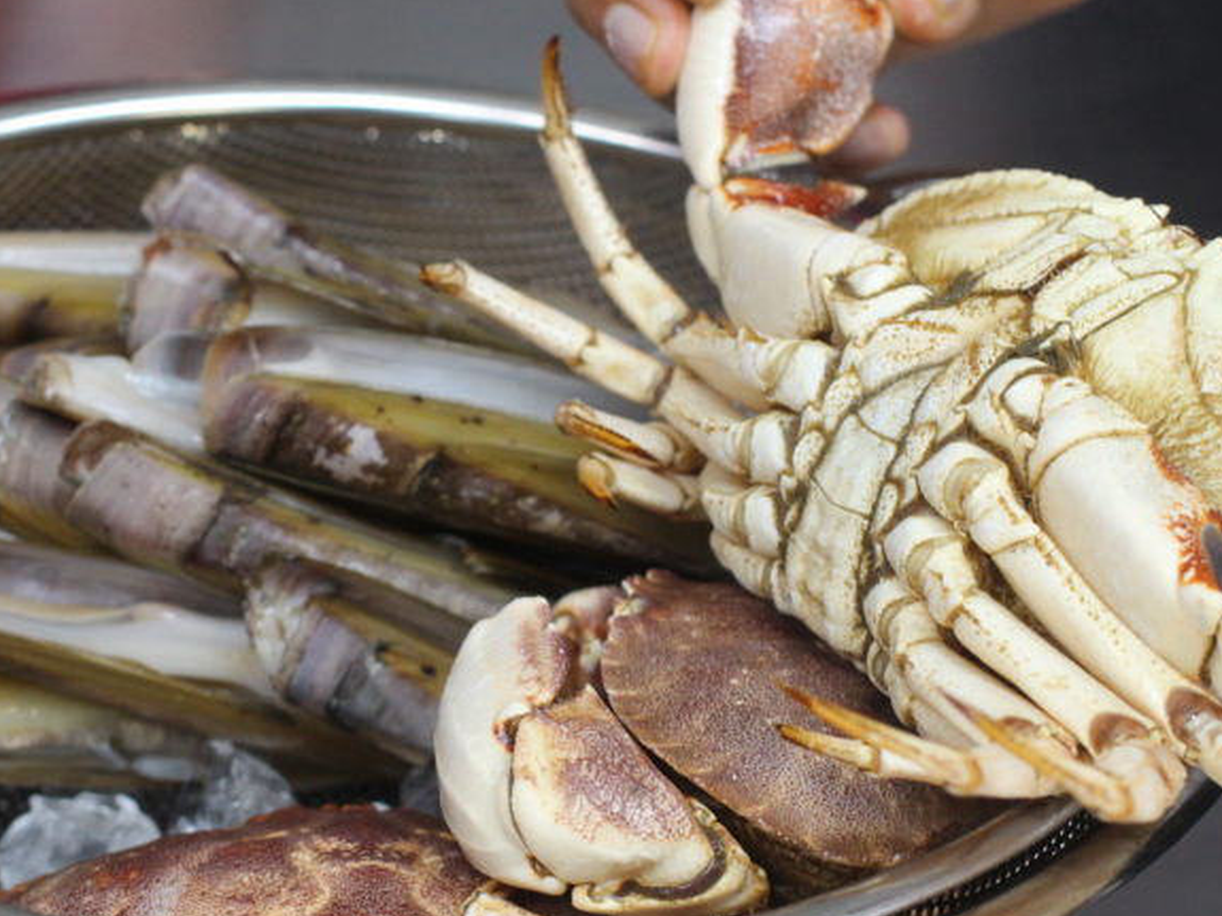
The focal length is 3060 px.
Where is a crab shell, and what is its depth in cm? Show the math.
Pixel: (708, 734)
Edge pixels: (443, 713), (982, 817)
Span in the image = √((982 − 443)² + (817 − 713)²) = 549 px
True span ≈ 8.4 cm
Depth = focal length × true span ÷ span in the image = 3060 × 8.4 ÷ 549 = 46.8 cm
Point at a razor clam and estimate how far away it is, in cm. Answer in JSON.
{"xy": [147, 492], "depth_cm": 54.1}
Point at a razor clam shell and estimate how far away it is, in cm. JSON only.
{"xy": [96, 655], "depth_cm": 53.2}
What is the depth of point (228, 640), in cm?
53.4
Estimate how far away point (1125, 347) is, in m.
0.459
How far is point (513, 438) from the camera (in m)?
0.549
